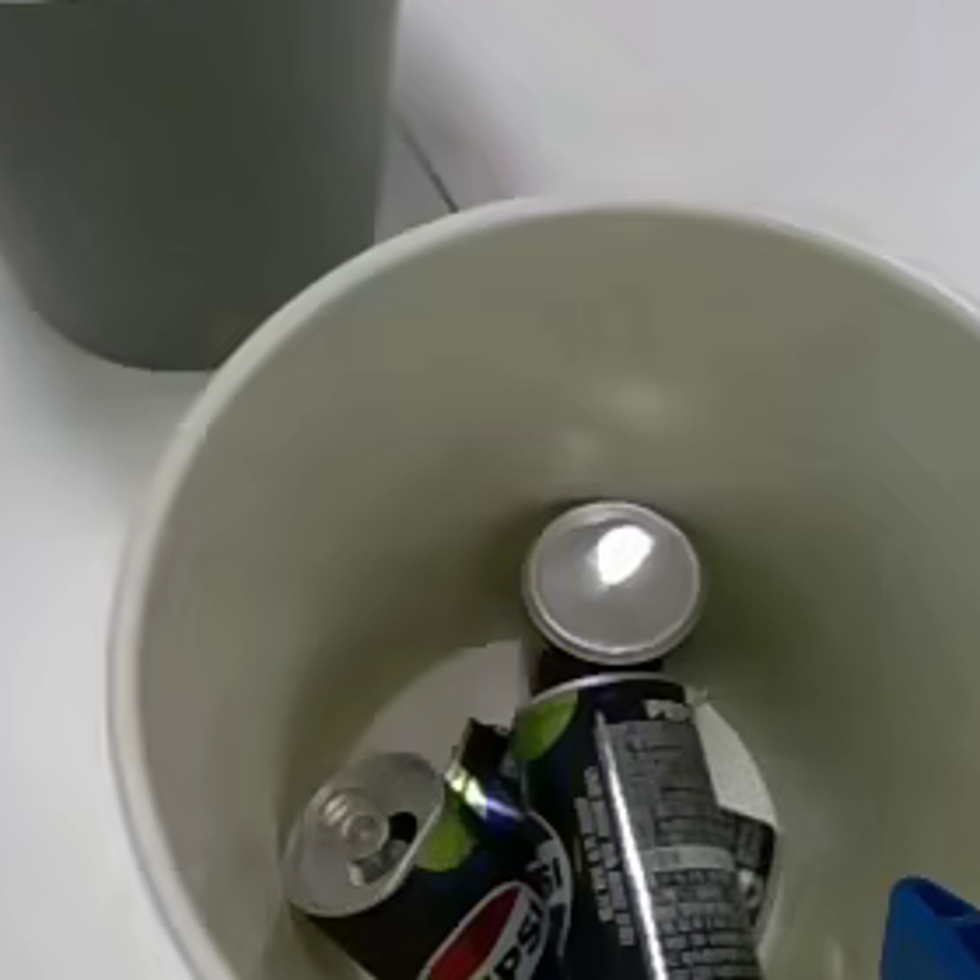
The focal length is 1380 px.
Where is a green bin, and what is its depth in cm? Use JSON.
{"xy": [239, 467], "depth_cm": 30.9}
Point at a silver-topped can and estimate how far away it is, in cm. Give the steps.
Location: (607, 582)
Edge pixels: (523, 584), (701, 584)
Apparent size = 701 - 523 = 178 px
Actual size ≈ 5.0 cm
Distance from the camera = focal length × actual size / apparent size = 1380 × 5.0 / 178 = 38.8 cm
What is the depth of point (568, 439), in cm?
38.5
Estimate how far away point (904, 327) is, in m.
0.30
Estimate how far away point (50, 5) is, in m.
0.34
